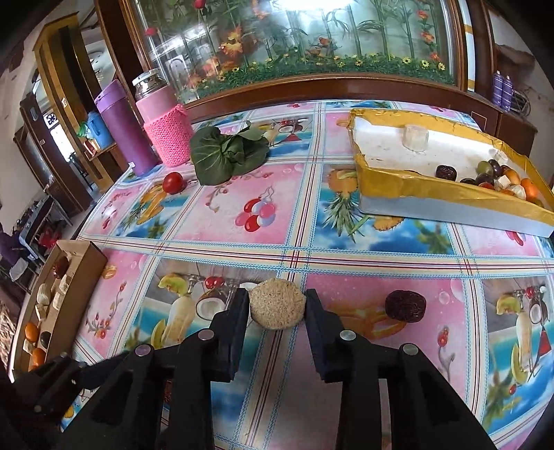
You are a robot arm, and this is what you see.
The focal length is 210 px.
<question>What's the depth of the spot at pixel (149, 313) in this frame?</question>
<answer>6.2 inches</answer>
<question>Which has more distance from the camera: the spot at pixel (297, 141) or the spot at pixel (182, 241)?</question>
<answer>the spot at pixel (297, 141)</answer>
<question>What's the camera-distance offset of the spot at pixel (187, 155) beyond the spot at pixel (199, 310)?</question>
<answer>7.3 inches</answer>
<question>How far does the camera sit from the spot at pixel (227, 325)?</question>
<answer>3.4 inches</answer>
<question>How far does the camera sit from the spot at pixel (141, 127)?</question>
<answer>13.2 inches</answer>
